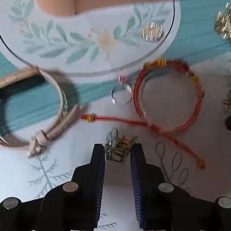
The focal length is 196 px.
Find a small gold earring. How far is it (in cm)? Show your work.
Pixel: (119, 145)
Edges: (111, 160), (122, 136)
Apparent size = sqrt((122 - 111)^2 + (160 - 136)^2) = 26 px
Real size ≈ 1.9 cm
Depth = focal length * real size / apparent size = 196 * 1.9 / 26 = 14.3 cm
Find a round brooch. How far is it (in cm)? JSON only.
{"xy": [152, 32], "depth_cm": 17.1}
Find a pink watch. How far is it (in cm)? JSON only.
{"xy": [30, 108], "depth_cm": 14.4}
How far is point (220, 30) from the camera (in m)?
0.183
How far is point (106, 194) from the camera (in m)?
0.135
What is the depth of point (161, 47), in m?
0.170
